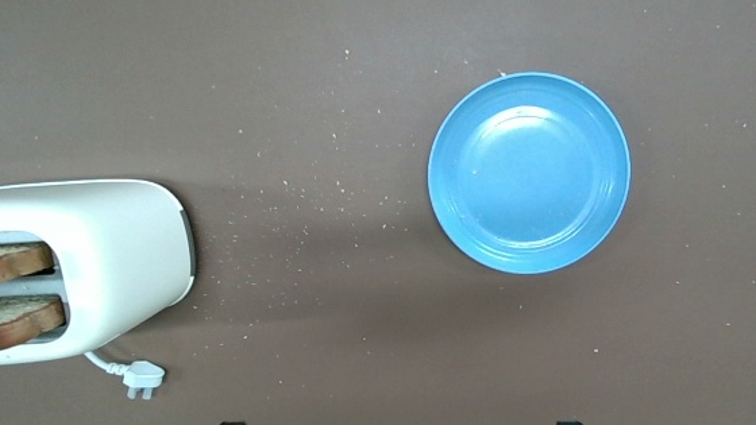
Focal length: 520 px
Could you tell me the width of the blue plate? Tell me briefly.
19.8 cm, roughly.
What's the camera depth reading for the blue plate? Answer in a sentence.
The depth is 52.8 cm.
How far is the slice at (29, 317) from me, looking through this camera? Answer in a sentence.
I'd say 37.2 cm.
